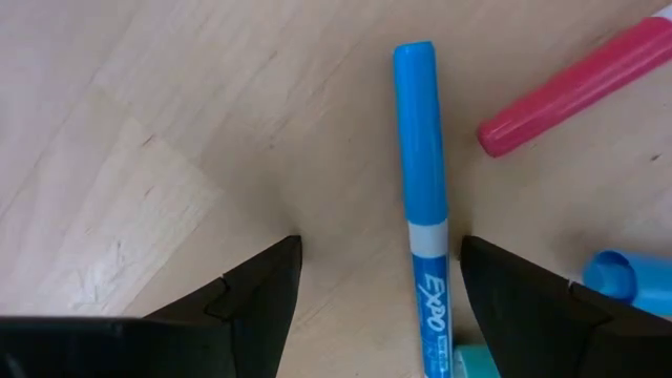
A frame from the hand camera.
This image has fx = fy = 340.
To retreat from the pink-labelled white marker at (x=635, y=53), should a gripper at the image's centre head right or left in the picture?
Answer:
Left.
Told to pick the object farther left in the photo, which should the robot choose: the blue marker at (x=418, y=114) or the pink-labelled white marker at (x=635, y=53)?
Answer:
The blue marker.
